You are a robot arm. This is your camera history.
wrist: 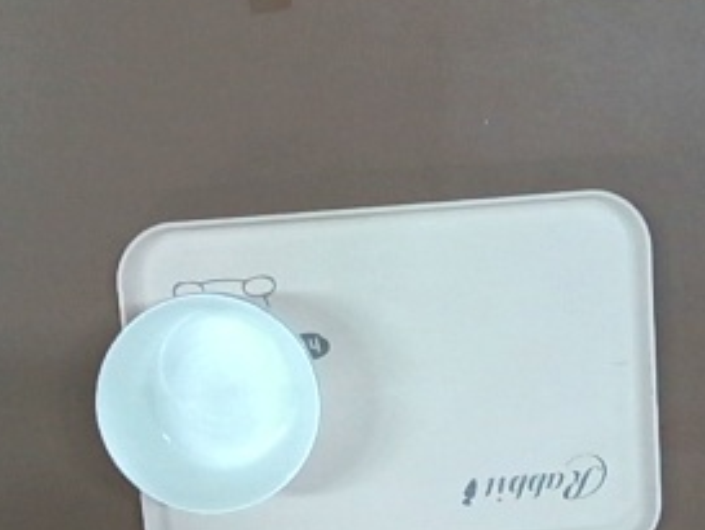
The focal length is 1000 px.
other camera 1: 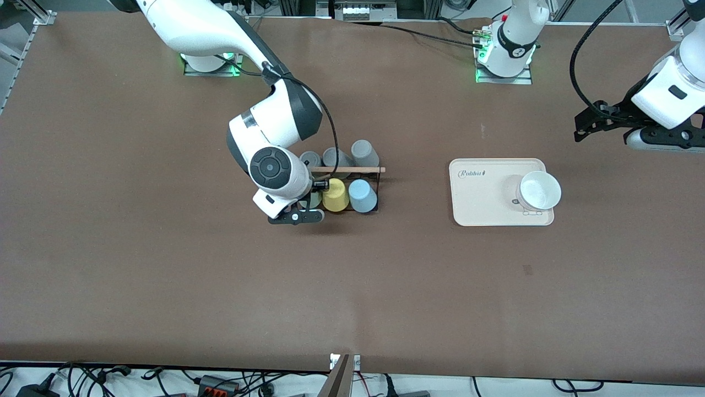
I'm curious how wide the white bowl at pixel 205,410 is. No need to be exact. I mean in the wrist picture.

around 12 centimetres

